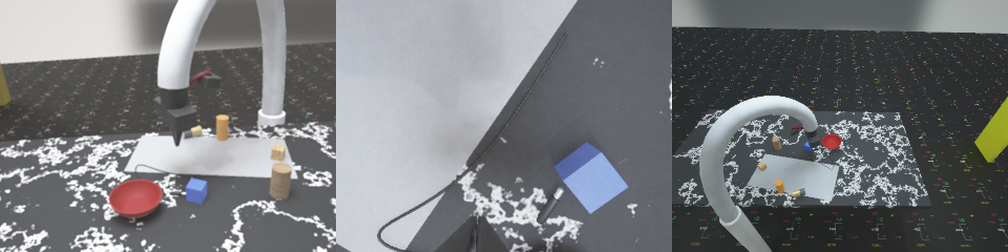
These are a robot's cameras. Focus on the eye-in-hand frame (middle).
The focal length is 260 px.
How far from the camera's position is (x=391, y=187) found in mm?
248

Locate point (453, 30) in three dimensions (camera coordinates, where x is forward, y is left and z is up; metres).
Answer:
(0.227, 0.044, 0.082)

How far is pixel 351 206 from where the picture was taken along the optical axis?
9.90 inches

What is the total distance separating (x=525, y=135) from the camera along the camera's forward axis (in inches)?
9.51

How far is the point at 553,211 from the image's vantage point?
0.253 metres

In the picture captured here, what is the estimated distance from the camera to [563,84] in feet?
0.770

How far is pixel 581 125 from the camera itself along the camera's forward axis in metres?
0.240

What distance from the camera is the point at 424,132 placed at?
0.240 meters

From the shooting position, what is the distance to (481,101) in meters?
0.236

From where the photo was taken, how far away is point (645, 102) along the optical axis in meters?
0.237
